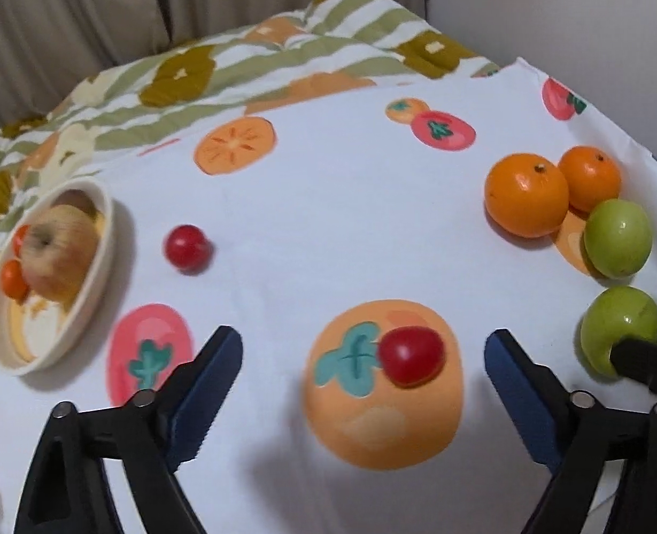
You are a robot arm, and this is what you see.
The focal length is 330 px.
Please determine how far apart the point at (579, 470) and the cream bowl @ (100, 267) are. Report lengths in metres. 0.263 metres
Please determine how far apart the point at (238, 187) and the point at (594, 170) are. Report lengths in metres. 0.282 metres
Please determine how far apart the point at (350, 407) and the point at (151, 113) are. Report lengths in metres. 0.858 metres
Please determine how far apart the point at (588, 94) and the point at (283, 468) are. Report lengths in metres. 0.936 metres
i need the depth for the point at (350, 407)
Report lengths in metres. 0.164 metres
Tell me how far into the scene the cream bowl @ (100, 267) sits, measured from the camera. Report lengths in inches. 7.6 inches
